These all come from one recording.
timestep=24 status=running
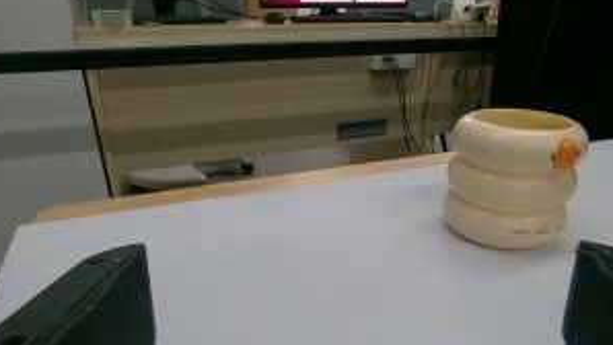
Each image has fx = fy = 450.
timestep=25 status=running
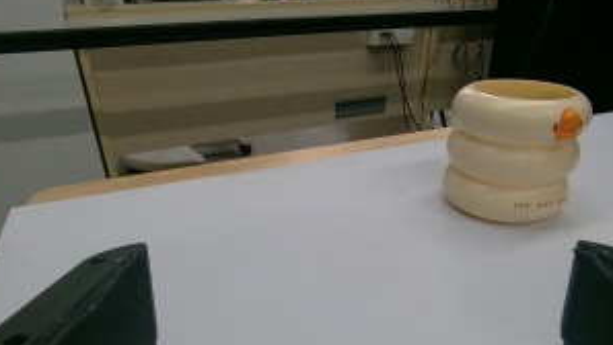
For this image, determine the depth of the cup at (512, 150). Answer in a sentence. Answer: The cup at (512, 150) has a depth from the camera of 334 mm.
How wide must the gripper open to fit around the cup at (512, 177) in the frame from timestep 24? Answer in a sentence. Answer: Edge to edge, the cup at (512, 177) in the frame from timestep 24 spans 99 mm.
